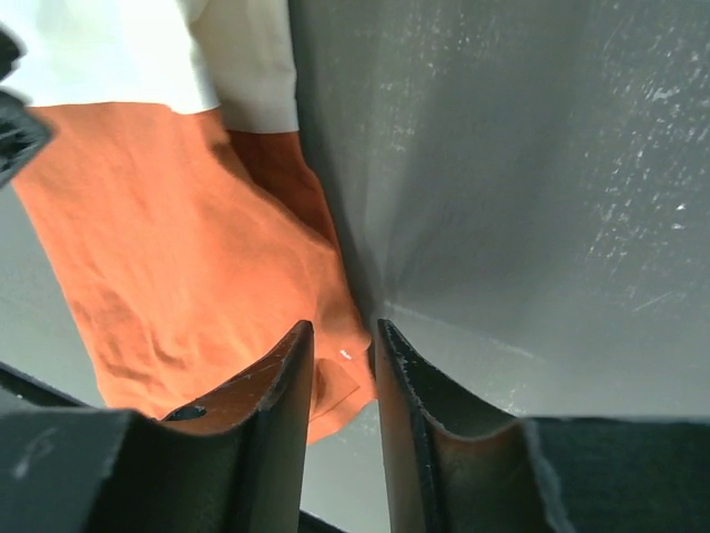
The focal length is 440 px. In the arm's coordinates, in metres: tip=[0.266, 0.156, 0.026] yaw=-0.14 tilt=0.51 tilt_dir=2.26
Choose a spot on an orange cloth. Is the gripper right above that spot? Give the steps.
Orange cloth: pixel (189, 235)
Where the gripper would land: (353, 315)
Gap right in the image: about -0.063 m
Gap up in the image: about 0.020 m
Image right, in the arm's axes = (cos(yaw), sin(yaw)) = (cos(-0.14), sin(-0.14)) = (0.990, -0.140)
Image up, in the arm's axes = (-sin(yaw), cos(yaw)) = (0.140, 0.990)
Move = gap right * image right + gap up * image up = -0.063 * (0.990, -0.140) + 0.020 * (0.140, 0.990) = (-0.060, 0.029) m
Goal = tip + move = (0.266, 0.156) + (-0.060, 0.029) = (0.206, 0.185) m
Length of the move = sqrt((-0.060)^2 + 0.029^2) = 0.067 m
Lined up (within 0.02 m)? 0.067 >= 0.02, so no
